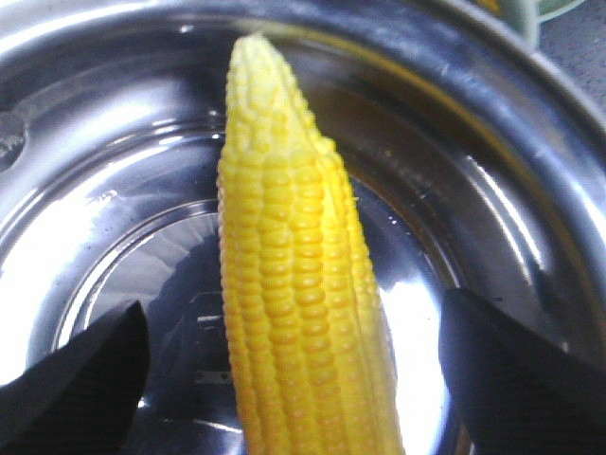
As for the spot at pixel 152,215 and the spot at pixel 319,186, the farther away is the spot at pixel 152,215.
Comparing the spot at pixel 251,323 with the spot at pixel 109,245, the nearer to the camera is the spot at pixel 251,323.
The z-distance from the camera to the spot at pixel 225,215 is 12.0cm.
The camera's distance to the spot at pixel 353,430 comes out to 10.8cm.
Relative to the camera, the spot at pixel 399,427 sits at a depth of 11.7cm.
